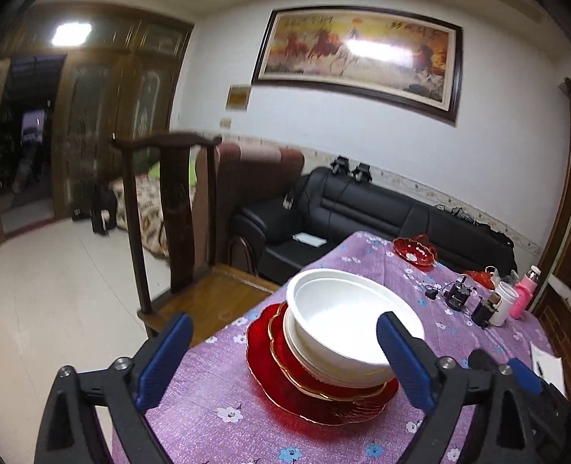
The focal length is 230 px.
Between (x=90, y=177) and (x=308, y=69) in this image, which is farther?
(x=90, y=177)

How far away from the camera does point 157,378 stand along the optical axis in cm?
6.2

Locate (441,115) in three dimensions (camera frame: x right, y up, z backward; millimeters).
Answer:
(1195, 919, -1348)

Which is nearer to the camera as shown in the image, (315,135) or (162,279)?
(162,279)

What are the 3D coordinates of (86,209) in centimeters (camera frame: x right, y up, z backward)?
(-230.2, 31.0, -197.1)

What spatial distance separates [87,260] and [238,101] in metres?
2.123

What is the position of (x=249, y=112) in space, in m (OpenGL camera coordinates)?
(-0.367, 1.234, -2.178)

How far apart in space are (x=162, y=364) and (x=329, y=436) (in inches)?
9.00

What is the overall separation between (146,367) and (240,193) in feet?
4.692

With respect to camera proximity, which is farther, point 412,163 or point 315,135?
point 315,135

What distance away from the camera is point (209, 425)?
0.165 meters

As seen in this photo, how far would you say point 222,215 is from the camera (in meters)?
1.403

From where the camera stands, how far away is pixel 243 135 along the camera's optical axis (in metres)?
2.278

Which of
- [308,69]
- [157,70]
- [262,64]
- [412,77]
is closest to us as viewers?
[412,77]

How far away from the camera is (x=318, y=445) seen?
0.167 m

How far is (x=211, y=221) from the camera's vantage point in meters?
0.857

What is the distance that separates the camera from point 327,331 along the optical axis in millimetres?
262

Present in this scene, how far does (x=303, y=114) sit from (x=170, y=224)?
67.45 inches

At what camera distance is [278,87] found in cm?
195.5

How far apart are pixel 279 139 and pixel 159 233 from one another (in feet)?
4.442

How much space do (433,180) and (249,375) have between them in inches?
72.56

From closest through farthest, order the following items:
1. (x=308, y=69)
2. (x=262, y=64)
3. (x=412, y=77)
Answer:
(x=412, y=77), (x=308, y=69), (x=262, y=64)

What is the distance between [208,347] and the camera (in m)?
0.267
